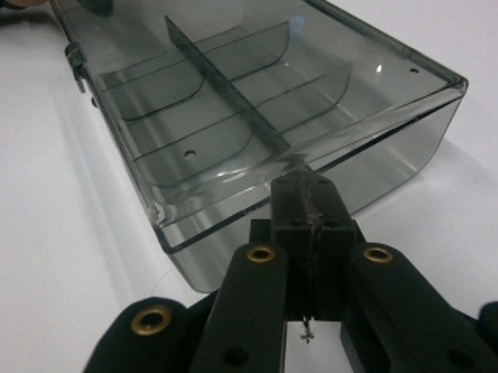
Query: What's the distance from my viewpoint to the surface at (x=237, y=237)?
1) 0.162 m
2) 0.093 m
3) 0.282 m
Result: 2
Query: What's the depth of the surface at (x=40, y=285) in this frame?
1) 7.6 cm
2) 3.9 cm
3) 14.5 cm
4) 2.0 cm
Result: 3
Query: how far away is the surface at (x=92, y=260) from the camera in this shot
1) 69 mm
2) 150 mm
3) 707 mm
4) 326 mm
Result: 2
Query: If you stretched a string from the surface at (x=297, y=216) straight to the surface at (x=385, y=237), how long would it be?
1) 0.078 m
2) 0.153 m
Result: 1
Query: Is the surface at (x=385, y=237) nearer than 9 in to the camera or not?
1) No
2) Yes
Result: 2
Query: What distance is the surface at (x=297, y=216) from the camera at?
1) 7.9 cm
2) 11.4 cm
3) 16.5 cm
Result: 1
